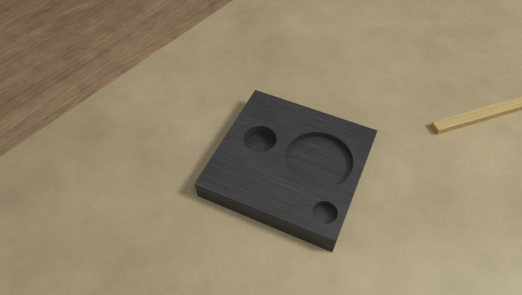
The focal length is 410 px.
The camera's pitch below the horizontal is 54 deg.
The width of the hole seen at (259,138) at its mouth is 1 in.
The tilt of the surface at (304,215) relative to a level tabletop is 0 deg.
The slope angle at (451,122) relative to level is 1 deg.
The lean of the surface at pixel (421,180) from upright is 90 deg.
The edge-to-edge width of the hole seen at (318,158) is 2 in.
